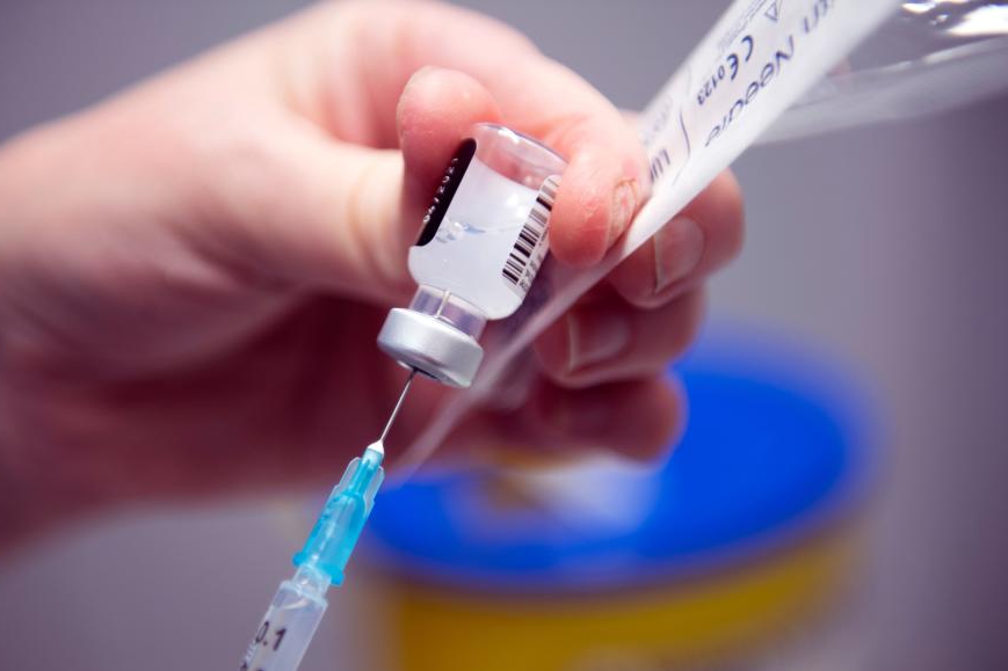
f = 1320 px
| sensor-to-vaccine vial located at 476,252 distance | 18.4 centimeters |
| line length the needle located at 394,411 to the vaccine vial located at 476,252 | 2.7 centimeters |
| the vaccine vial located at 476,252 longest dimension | 3.6 centimeters |
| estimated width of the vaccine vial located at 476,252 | 1.7 centimeters |
